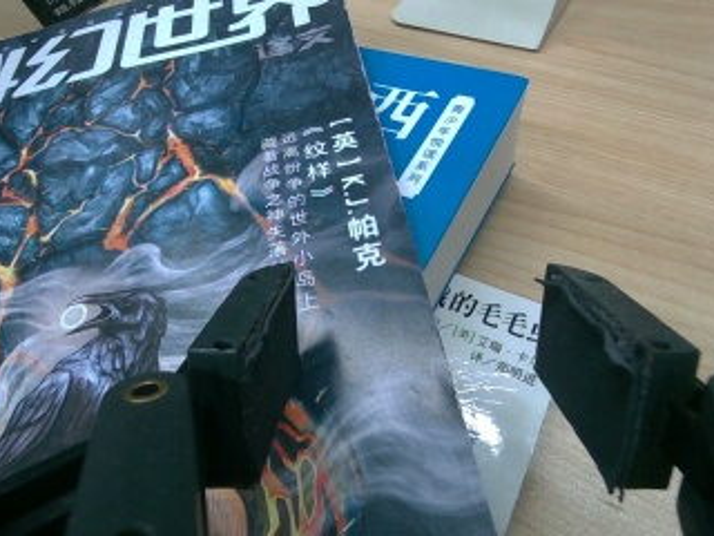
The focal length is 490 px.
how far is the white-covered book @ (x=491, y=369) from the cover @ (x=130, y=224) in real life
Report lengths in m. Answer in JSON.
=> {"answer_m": 0.109}
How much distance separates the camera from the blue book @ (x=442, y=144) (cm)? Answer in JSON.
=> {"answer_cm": 14.5}
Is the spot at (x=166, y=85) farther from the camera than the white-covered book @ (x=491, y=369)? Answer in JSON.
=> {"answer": true}
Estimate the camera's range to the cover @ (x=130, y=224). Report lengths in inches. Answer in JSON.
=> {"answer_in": 5.2}
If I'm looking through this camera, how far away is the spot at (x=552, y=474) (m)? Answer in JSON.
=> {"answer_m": 0.134}
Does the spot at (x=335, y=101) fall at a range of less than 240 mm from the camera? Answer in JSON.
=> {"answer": true}
